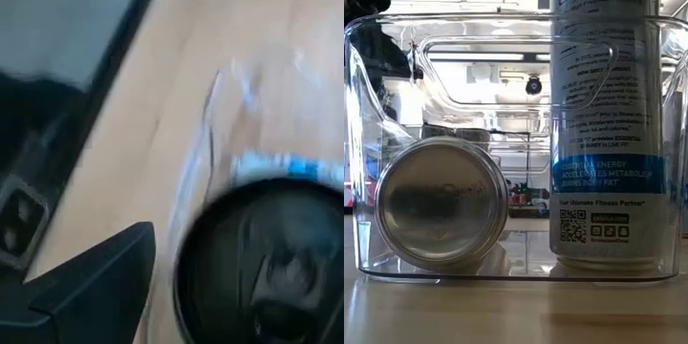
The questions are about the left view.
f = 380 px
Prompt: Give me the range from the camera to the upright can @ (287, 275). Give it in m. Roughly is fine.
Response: 0.09 m

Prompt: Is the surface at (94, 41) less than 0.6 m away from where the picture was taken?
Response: yes

